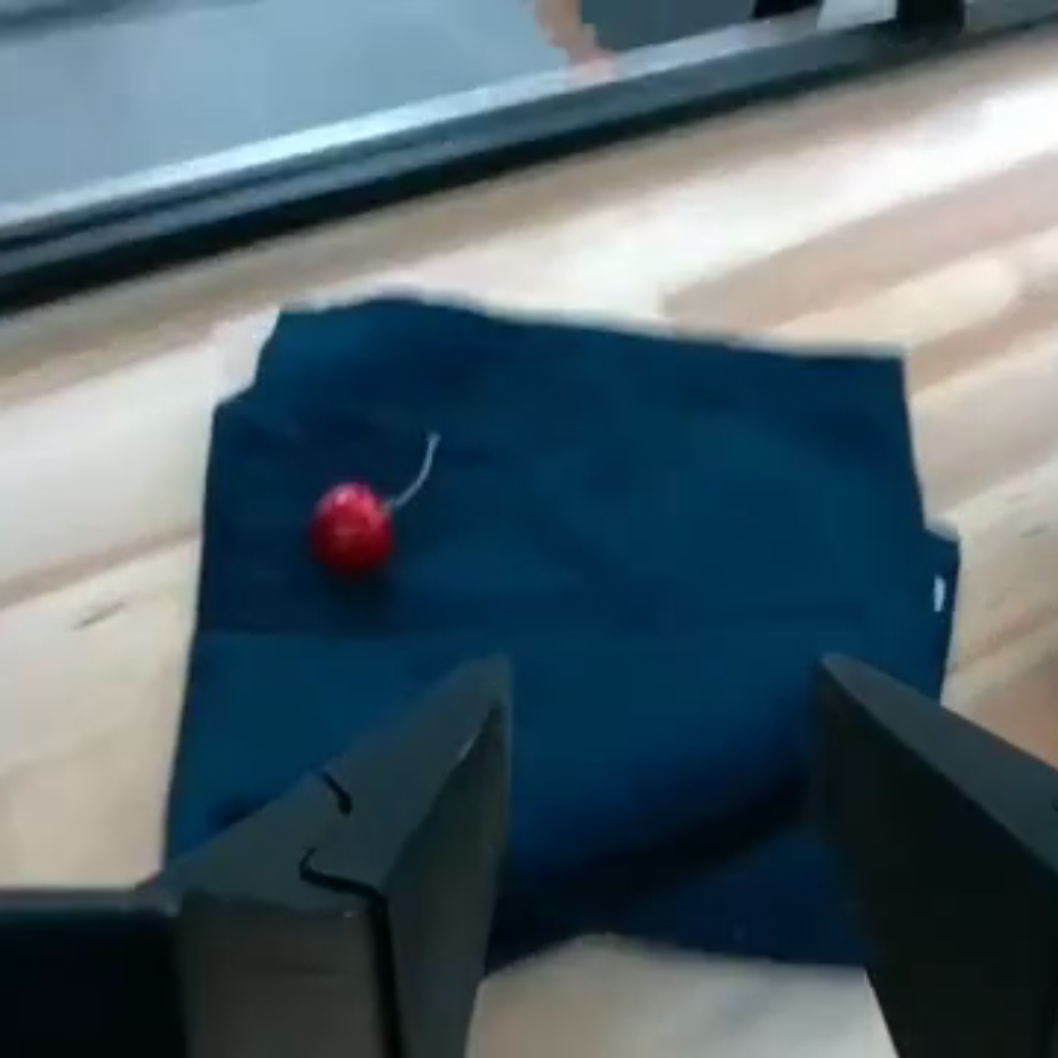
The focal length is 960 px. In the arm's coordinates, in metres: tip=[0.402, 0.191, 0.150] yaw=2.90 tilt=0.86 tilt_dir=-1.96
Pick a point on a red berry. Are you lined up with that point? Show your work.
Red berry: pixel (351, 527)
Spot straight below the gripper: (545, 879)
Error right in the picture: about -0.054 m
Error up in the picture: about 0.095 m
Picture right, in the arm's axes = (cos(yaw), sin(yaw)) = (cos(2.90), sin(2.90)) = (-0.971, 0.239)
Picture up, in the arm's axes = (-sin(yaw), cos(yaw)) = (-0.239, -0.971)
Move = error right * picture right + error up * picture up = -0.054 * (-0.971, 0.239) + 0.095 * (-0.239, -0.971) = (0.030, -0.105) m
Target = tip + move = (0.402, 0.191) + (0.030, -0.105) = (0.432, 0.086) m
Length of the move = sqrt(0.030^2 + (-0.105)^2) = 0.109 m
Lined up (within 0.02 m)? 0.109 >= 0.02, so no
